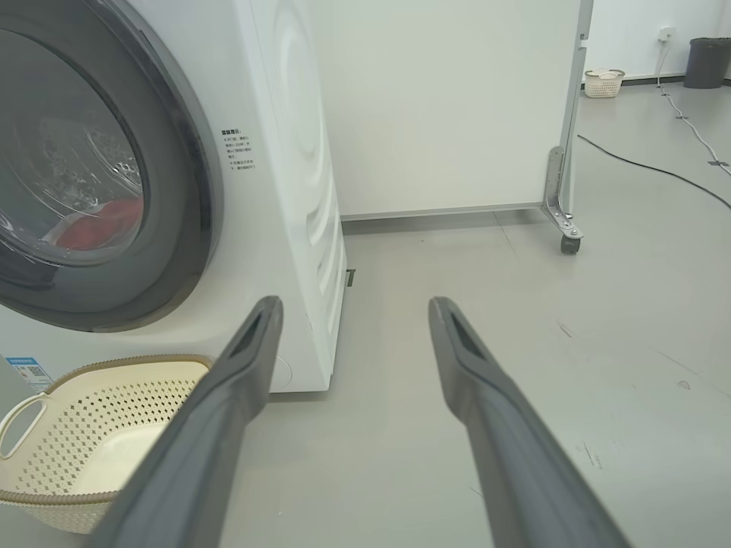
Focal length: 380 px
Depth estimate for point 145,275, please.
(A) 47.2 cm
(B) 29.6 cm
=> (A)
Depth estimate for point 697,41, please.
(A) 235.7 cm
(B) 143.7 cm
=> (A)
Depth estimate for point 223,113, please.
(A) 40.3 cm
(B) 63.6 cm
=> (A)
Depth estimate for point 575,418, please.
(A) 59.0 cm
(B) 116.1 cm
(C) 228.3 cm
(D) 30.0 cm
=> (A)
